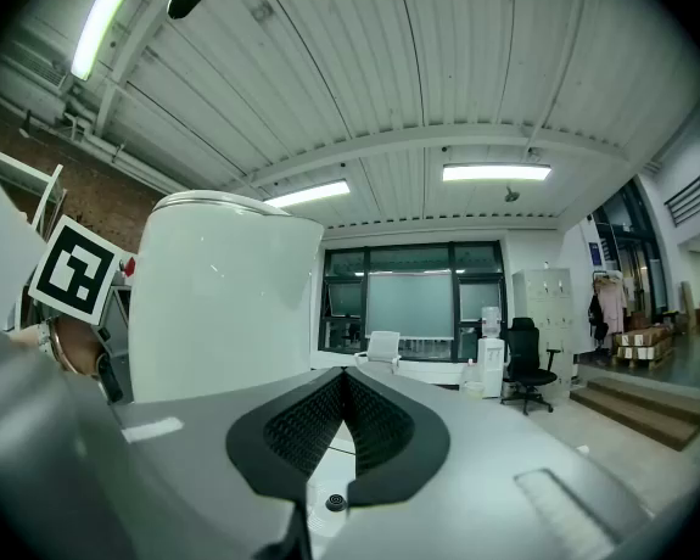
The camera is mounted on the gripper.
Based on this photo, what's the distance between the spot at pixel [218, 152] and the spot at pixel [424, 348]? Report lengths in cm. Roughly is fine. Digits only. 420
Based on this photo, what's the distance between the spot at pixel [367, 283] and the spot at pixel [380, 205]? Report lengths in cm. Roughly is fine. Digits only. 150
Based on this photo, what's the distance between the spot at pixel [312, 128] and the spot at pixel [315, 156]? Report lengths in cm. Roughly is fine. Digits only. 29
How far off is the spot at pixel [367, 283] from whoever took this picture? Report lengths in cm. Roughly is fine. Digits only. 359
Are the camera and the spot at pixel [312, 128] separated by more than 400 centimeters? no
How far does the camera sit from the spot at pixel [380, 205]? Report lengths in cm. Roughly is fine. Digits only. 276
